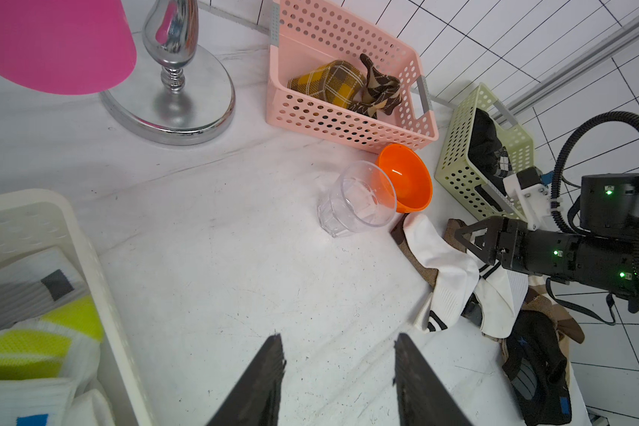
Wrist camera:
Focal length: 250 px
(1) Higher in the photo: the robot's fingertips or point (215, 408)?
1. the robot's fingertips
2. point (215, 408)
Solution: 1
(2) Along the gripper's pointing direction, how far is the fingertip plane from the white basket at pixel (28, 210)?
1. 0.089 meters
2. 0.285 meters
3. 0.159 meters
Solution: 1
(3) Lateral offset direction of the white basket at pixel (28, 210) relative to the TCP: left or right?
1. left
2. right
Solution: 1
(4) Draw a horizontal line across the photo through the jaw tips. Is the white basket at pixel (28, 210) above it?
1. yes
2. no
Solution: 1
